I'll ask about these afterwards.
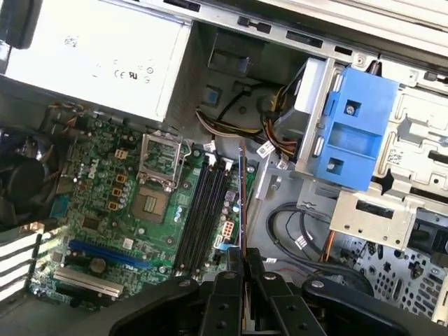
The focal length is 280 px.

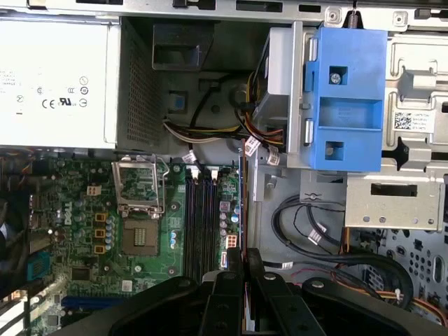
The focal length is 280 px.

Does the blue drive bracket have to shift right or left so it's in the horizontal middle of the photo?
left
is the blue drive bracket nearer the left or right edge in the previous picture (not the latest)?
right
